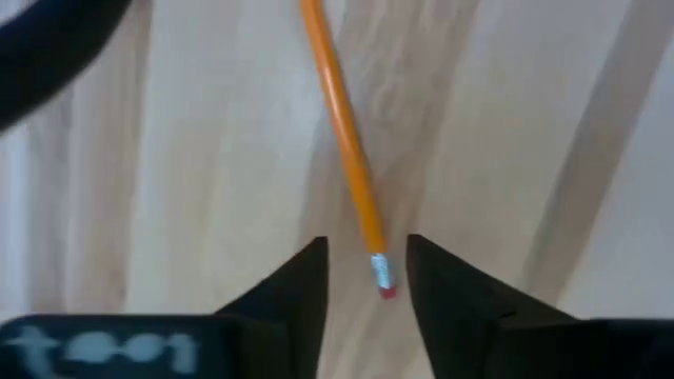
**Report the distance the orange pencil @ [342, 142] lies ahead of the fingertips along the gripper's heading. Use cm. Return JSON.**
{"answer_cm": 3.8}

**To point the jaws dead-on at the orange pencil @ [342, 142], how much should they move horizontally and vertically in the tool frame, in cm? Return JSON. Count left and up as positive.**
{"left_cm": 0.9, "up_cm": 2.8}

